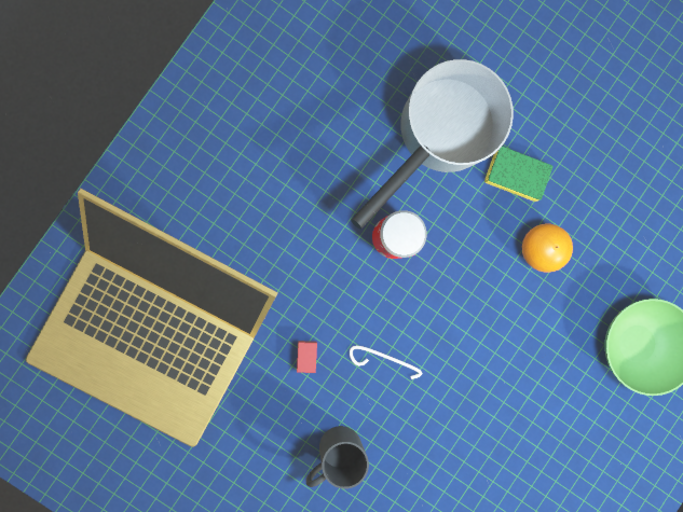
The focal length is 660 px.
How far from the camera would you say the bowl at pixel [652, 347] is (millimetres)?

1171 millimetres.

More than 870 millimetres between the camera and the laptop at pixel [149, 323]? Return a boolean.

True

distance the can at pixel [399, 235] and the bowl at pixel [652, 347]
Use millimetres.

517 millimetres.

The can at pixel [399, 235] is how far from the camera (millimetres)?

1034 millimetres.

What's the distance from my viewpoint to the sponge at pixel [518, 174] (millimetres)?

1135 millimetres.

